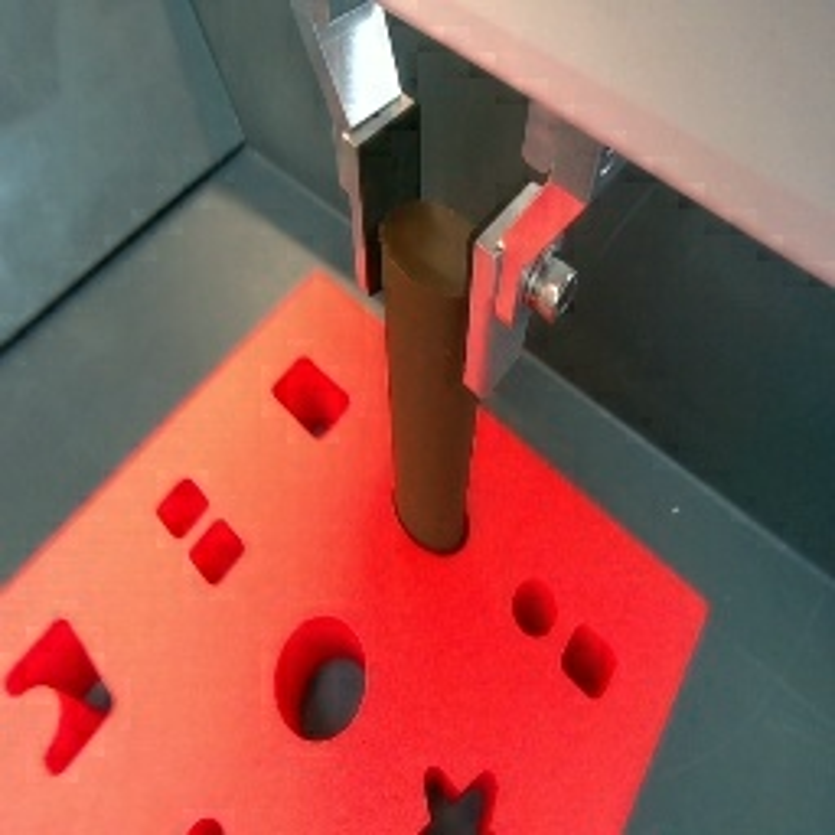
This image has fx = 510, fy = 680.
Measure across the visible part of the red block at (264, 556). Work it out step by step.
Actual span ~ 26.6 cm
Opposite edges: (37, 556), (653, 556)
Apparent span = 653 - 37 = 616 px
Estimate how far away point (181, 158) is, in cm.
38.8
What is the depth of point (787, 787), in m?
0.225
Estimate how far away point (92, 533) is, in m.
0.222
